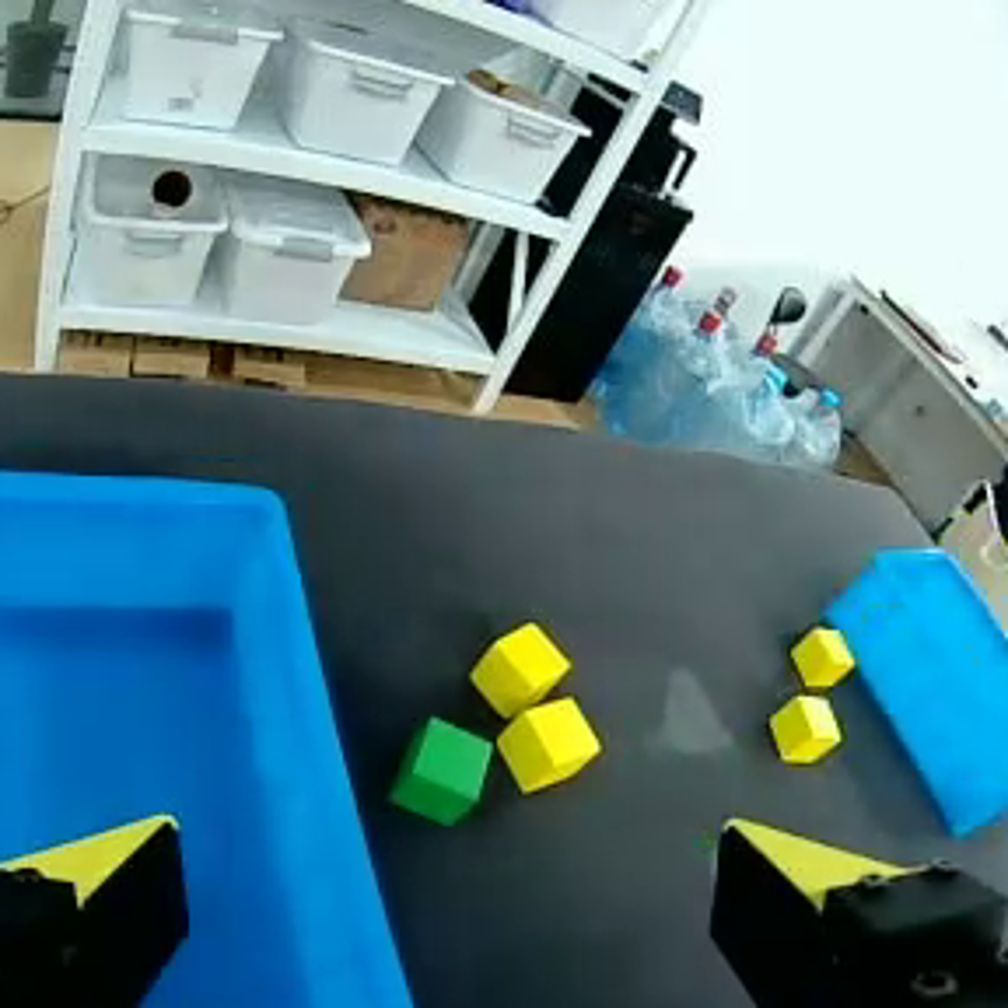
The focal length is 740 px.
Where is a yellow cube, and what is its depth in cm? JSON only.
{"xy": [547, 740], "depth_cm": 31.8}
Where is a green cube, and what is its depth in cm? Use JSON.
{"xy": [439, 782], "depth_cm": 28.5}
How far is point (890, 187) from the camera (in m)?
2.252
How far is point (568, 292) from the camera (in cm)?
180.3
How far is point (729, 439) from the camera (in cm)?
175.8
